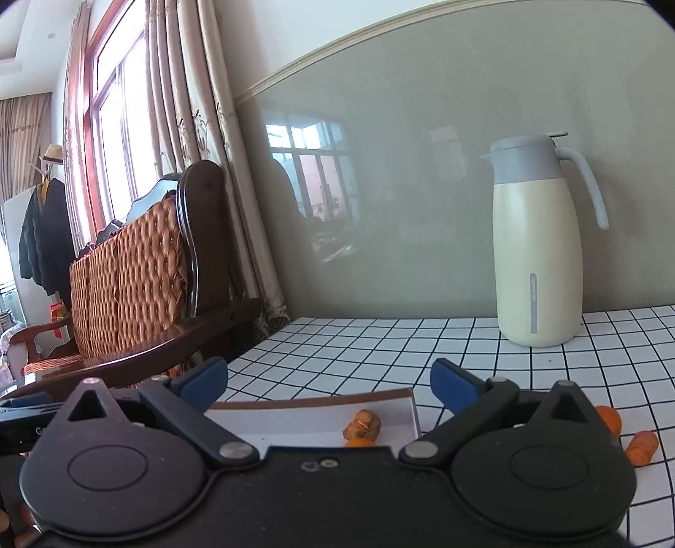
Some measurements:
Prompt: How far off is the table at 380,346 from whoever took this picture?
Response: Approx. 19.0 in

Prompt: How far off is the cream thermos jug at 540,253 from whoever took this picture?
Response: Approx. 12.4 in

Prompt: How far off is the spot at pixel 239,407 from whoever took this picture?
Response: Approx. 12.2 in

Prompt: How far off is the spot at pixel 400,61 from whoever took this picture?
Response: Approx. 17.7 in

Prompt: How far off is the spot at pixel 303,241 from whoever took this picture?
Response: Approx. 26.7 in

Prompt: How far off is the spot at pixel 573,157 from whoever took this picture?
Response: Approx. 10.8 in

